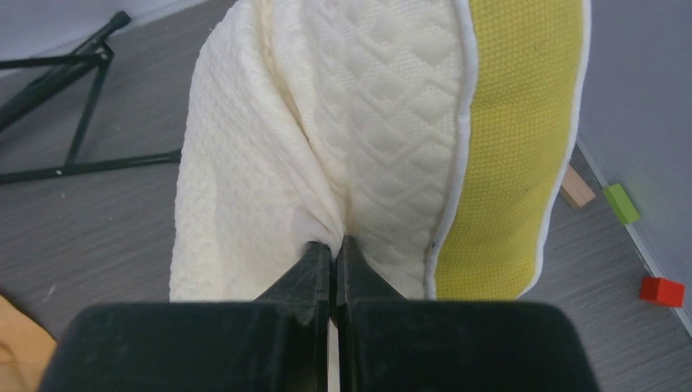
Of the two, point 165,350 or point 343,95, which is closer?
point 165,350

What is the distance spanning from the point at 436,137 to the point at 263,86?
77mm

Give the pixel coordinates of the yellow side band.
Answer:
[505, 139]

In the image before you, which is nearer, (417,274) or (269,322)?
(269,322)

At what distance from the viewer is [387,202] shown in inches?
4.70

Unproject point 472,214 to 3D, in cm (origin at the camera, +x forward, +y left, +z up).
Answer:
(11.6, -4.3, -0.5)

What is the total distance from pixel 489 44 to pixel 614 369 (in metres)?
0.443

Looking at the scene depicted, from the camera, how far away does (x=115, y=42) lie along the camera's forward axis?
1.672ft

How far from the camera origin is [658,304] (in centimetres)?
38.4

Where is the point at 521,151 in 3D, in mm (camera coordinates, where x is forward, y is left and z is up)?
(106, -54, 15)

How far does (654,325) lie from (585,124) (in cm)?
24.4

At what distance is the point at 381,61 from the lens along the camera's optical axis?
0.105 m

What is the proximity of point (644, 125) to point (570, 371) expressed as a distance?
0.468 meters

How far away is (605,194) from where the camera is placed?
427 millimetres

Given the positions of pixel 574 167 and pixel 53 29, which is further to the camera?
pixel 53 29

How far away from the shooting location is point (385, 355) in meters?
0.031

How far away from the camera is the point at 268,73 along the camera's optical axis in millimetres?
146

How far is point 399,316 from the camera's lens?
0.110ft
